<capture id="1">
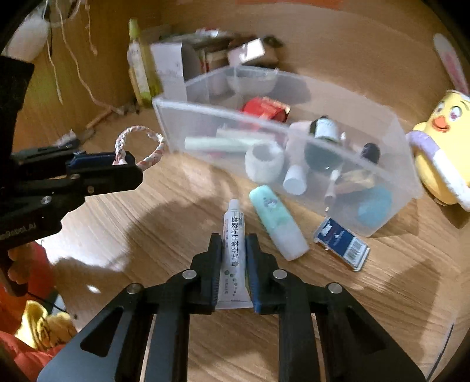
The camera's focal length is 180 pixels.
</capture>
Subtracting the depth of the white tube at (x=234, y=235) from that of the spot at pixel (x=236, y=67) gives 12.0 cm.
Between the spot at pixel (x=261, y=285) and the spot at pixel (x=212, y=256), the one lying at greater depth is the spot at pixel (x=212, y=256).
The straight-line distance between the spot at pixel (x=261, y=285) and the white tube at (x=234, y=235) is 5.1 cm.
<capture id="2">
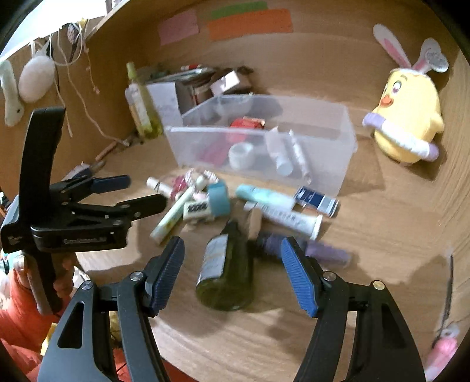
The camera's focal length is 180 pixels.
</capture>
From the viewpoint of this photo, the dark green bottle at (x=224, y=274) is 11.0 cm away.
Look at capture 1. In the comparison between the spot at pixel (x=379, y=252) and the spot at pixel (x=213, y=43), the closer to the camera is the spot at pixel (x=379, y=252).
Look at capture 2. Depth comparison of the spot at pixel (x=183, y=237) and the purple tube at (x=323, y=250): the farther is the spot at pixel (x=183, y=237).
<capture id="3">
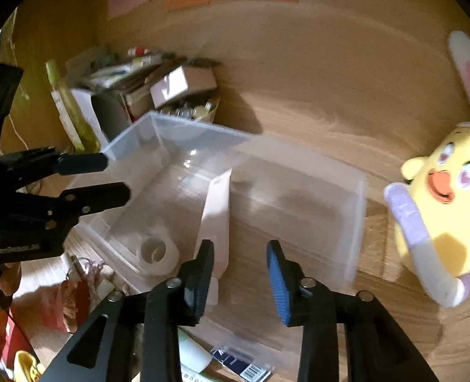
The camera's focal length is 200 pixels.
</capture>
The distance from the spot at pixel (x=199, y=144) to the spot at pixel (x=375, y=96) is 22.5 cm.
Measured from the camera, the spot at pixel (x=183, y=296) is 7.1 cm away.
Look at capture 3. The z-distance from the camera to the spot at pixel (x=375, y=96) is 17.0 cm.
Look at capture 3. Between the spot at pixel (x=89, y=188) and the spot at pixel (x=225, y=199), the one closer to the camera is the spot at pixel (x=89, y=188).
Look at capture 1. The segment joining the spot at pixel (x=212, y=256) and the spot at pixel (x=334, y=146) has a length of 10.0 cm.
